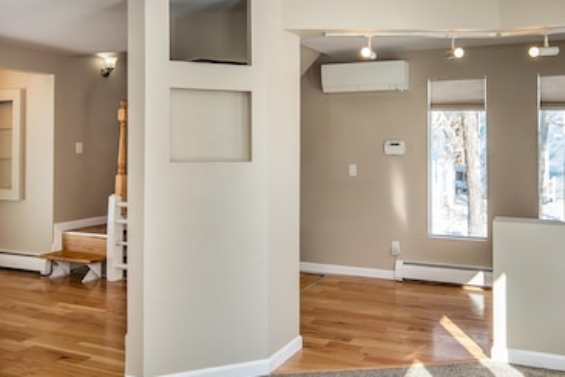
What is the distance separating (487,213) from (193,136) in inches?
139

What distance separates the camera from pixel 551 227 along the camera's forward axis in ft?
11.5

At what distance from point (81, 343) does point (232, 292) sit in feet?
4.49

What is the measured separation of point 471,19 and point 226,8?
1.57 m

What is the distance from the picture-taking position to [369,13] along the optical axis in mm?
3687

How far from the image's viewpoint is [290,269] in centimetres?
377

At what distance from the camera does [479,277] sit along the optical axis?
5.73 metres

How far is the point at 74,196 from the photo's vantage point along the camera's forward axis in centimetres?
655

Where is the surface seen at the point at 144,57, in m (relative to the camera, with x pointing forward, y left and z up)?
(3.10, 0.75, 0.70)

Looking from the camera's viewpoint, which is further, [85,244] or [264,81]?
[85,244]

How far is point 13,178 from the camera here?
6379 mm

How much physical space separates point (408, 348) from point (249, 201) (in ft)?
5.13

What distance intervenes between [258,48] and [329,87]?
285cm

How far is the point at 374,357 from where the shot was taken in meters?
3.70

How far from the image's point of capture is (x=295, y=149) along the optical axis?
12.4ft

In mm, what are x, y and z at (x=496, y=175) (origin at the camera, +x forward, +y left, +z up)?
(5629, -2096, 122)

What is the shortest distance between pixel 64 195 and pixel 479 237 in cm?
455

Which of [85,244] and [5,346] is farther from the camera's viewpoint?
[85,244]

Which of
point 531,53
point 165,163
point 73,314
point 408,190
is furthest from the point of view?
point 408,190

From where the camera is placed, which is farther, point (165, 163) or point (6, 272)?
point (6, 272)

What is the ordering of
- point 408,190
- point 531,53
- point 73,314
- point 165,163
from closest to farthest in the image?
point 165,163
point 531,53
point 73,314
point 408,190

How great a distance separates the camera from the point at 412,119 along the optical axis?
19.6ft

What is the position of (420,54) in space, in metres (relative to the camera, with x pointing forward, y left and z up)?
(5.91, -1.41, 1.35)
